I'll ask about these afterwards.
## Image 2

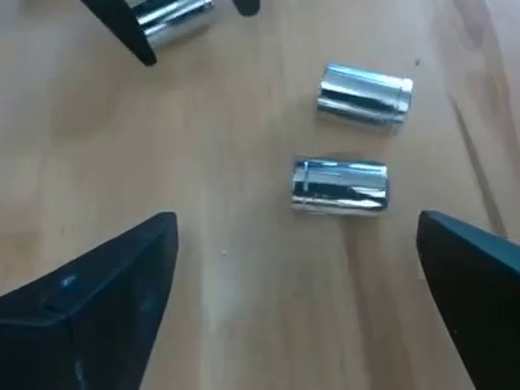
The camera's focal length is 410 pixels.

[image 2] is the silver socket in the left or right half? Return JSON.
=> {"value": "right"}
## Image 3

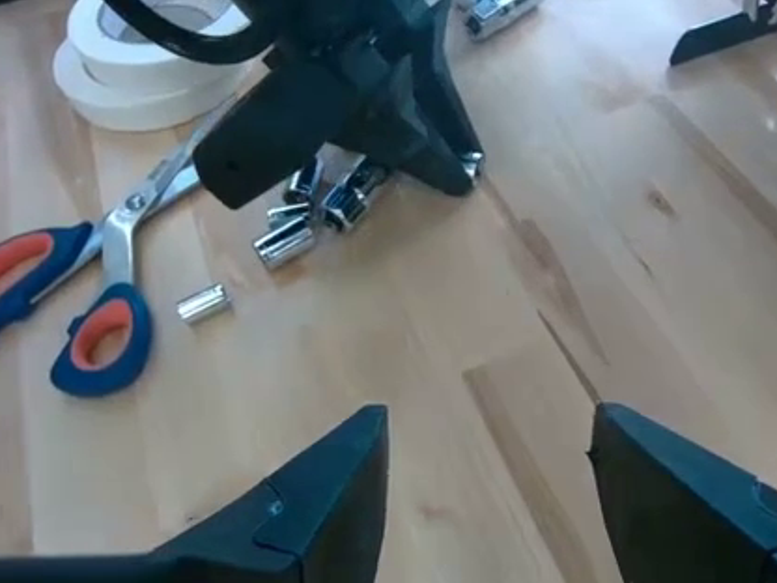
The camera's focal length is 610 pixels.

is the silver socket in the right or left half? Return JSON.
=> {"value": "left"}
